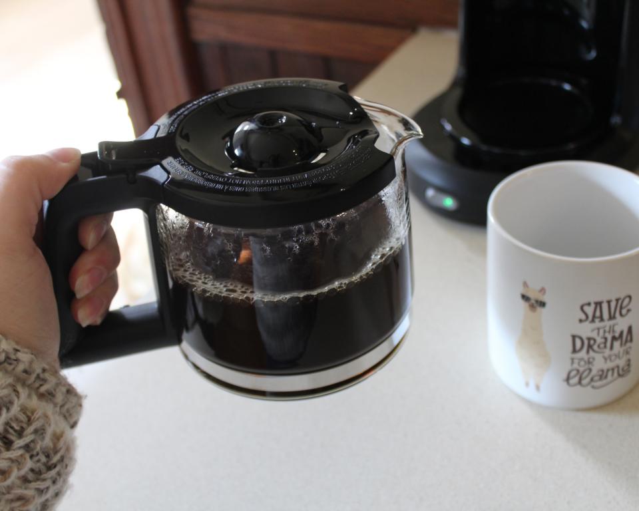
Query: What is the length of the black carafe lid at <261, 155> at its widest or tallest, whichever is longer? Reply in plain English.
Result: It comes to about 132 millimeters.
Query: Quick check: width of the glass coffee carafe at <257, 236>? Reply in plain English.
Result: Maybe 171 millimeters.
